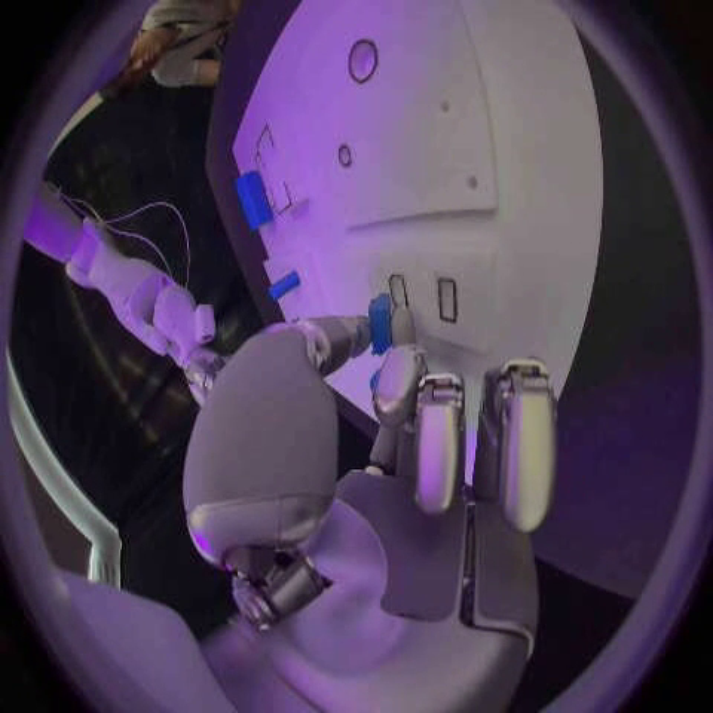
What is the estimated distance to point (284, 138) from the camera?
0.126 metres

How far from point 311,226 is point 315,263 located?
0.033m

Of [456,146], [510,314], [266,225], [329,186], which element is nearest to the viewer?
[456,146]

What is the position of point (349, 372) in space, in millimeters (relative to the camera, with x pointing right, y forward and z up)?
(-14, 288, -18)

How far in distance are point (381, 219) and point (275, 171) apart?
0.122 meters

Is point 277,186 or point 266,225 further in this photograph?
point 266,225

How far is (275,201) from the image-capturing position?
0.171 meters

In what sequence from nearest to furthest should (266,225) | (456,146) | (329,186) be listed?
(456,146), (329,186), (266,225)

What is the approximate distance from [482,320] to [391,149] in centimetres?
9.3

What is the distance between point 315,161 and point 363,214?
5.8 cm

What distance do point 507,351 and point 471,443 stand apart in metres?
0.096

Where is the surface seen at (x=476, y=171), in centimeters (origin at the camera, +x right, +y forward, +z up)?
(5.3, 6.7, 6.7)

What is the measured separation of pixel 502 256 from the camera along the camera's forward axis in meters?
0.082

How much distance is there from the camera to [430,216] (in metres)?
0.100

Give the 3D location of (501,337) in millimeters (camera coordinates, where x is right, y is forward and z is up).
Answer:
(85, 103, 9)

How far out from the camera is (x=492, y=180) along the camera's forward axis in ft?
0.212

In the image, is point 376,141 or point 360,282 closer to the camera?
point 376,141

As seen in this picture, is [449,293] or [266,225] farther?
[266,225]

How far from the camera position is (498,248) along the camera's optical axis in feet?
0.269

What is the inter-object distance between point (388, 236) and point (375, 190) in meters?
0.026

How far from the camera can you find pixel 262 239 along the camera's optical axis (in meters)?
0.294

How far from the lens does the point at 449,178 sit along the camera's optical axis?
77 millimetres

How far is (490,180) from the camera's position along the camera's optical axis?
6.5 centimetres
